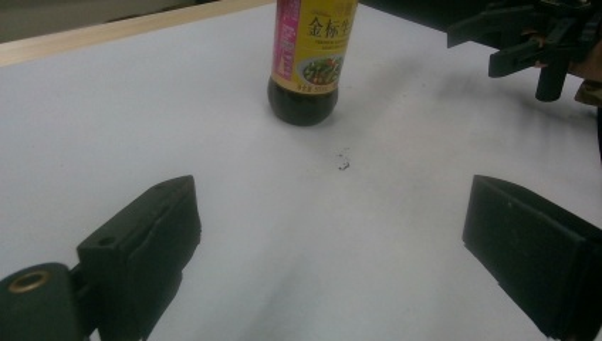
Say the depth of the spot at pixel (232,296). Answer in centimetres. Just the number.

16.6

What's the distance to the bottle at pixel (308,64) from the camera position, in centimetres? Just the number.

23.9

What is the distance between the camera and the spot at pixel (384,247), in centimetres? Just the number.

20.2

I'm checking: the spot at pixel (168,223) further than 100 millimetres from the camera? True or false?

false

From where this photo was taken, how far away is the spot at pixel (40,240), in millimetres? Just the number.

172

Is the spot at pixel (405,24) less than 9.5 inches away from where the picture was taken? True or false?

false

